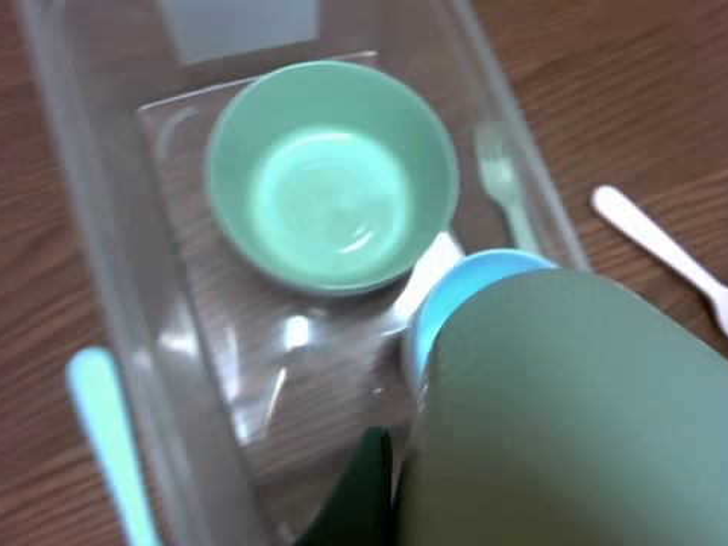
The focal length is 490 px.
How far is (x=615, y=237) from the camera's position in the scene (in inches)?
12.55

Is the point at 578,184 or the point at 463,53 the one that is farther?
the point at 578,184

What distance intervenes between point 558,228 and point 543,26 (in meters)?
0.222

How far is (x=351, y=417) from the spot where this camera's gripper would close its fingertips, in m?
0.190

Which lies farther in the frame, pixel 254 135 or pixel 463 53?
pixel 254 135

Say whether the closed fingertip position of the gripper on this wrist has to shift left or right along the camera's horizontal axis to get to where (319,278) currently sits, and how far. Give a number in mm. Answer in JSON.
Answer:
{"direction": "left", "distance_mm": 31}

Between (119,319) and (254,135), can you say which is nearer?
(119,319)

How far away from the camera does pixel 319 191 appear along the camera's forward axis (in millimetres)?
287

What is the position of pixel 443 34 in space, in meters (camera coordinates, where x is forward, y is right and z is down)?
(0.246, 0.040, -0.121)

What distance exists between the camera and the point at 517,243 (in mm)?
307

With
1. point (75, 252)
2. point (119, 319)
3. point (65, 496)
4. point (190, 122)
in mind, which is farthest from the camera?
point (190, 122)

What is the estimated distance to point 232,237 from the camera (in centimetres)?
22.6

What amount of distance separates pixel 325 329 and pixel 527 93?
21.6 cm

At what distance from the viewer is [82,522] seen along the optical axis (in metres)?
0.256

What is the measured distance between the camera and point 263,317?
0.286 metres

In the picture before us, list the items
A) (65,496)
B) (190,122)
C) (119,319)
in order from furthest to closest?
(190,122)
(65,496)
(119,319)

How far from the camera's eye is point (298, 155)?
0.949 ft

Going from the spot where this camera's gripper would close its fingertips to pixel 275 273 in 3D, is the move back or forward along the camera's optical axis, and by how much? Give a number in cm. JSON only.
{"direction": "forward", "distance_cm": 13.6}

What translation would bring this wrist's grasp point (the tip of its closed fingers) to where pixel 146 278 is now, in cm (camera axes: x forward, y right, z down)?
(11.9, -9.8, -3.2)

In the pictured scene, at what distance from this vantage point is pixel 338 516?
0.203 feet

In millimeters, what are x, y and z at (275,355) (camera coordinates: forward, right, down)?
(282, -49, 46)

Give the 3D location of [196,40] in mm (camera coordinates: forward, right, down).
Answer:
(276, -91, -127)

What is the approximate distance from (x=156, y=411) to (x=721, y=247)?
362 mm

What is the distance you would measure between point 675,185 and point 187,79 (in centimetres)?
33.3

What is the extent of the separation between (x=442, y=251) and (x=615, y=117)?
16.9 cm

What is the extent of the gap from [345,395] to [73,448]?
14.0 centimetres

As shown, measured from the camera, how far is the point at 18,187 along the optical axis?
0.958ft
